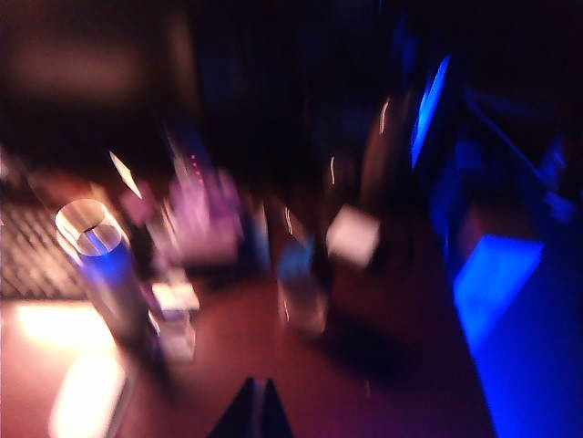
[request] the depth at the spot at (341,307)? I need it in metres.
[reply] 0.676 m.
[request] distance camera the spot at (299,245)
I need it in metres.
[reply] 0.757 m from the camera.
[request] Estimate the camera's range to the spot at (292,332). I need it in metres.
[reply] I'd estimate 0.640 m.
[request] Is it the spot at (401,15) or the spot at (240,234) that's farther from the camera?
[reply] That would be the spot at (401,15).
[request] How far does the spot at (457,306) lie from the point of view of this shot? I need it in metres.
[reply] Its depth is about 0.698 m.
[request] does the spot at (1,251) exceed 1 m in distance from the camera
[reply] No.
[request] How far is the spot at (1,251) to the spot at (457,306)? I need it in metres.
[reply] 0.760 m
